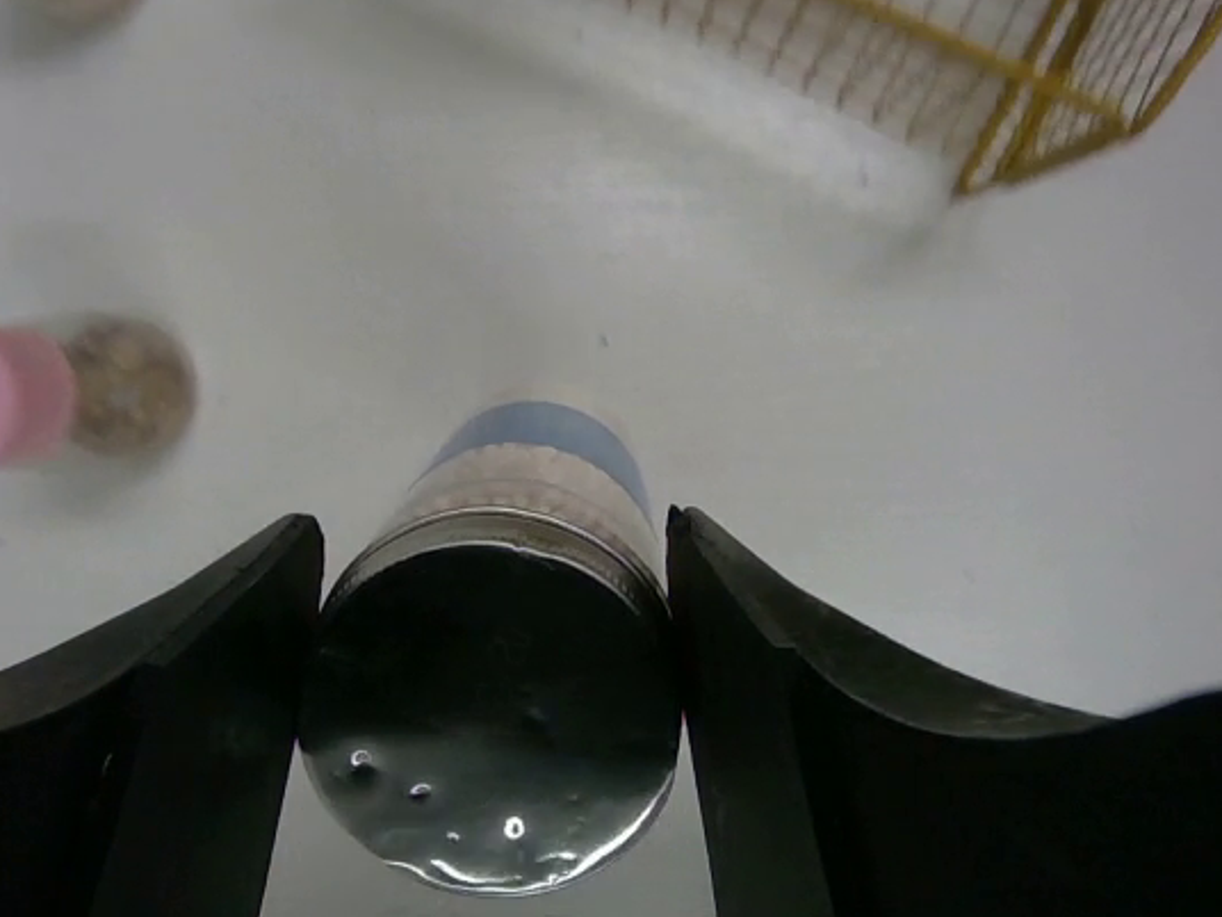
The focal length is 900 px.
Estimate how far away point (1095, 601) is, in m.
0.34
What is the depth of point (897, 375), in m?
0.34
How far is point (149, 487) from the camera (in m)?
0.37
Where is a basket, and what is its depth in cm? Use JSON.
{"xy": [1011, 12], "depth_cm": 33.2}
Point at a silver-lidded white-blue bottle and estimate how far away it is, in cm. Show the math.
Position in the image: (489, 724)
Edges: (311, 671), (668, 626)
Size in the image = sqrt((668 - 311)^2 + (671 - 626)^2) = 360 px
Real size ≈ 4.7 cm
Depth = focal length * real size / size in the image = 900 * 4.7 / 360 = 11.8 cm
